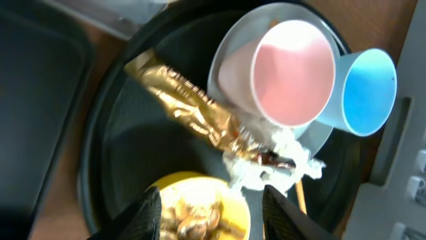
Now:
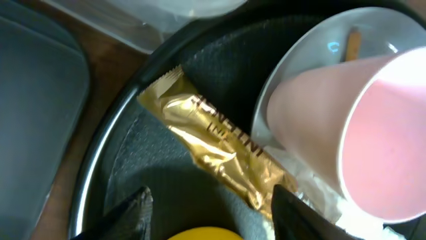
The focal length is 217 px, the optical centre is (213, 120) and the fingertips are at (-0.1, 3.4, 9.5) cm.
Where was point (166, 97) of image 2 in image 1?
[144, 68]
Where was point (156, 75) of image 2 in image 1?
[134, 54]
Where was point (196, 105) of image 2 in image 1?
[166, 72]
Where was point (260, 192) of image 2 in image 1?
[217, 133]
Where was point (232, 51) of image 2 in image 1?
[188, 37]
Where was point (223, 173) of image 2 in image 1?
[190, 123]
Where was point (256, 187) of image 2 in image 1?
[214, 130]
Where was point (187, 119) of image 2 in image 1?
[160, 83]
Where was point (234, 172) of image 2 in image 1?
[198, 121]
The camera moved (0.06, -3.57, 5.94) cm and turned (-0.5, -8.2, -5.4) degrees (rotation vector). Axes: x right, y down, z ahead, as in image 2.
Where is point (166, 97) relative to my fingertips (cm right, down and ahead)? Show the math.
Match in image 1: (144, 68)
Lens distortion: small
Without the rotation = (144, 68) rotated by (0.5, 8.2, 5.4) degrees = (182, 63)
Disparity in y = 63 - 97 = -34 px
Pixels from centre = 63 - 120 = -57 px
Depth = (focal length * move down - pixels from centre * move ahead) / disparity = (217 * (-3.57) - (-57) * 5.94) / (-34) = (-774.69 - (-338.58)) / (-34) = -436.11 / (-34) = 12.8 cm
Right of the camera = (x - centre x) * depth / focal length = (166 - 213) * 12.8 / 217 = -2.8 cm
Down from the camera = (y - centre y) * depth / focal length = (97 - 120) * 12.8 / 217 = -1.4 cm
From the fingertips = (right, down, depth) - fingertips = (-2.8, -1.4, 12.8) - (-0.1, 3.4, 9.5) = (-2.7, -4.8, 3.3) cm
Would the fingertips close on that exact spot? no
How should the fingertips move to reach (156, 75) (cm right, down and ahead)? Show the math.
Match in image 1: (134, 54)
Lens distortion: small
Without the rotation = (134, 54) rotated by (0.5, 8.2, 5.4) degrees = (174, 49)
Disparity in y = 49 - 75 = -26 px
Pixels from centre = 49 - 120 = -71 px
Depth = (focal length * move down - pixels from centre * move ahead) / disparity = (217 * (-3.57) - (-71) * 5.94) / (-26) = (-774.69 - (-421.74)) / (-26) = -352.95 / (-26) = 13.6 cm
Right of the camera = (x - centre x) * depth / focal length = (156 - 213) * 13.6 / 217 = -3.6 cm
Down from the camera = (y - centre y) * depth / focal length = (75 - 120) * 13.6 / 217 = -2.8 cm
From the fingertips = (right, down, depth) - fingertips = (-3.6, -2.8, 13.6) - (-0.1, 3.4, 9.5) = (-3.5, -6.2, 4.1) cm
Would the fingertips close on that exact spot? no
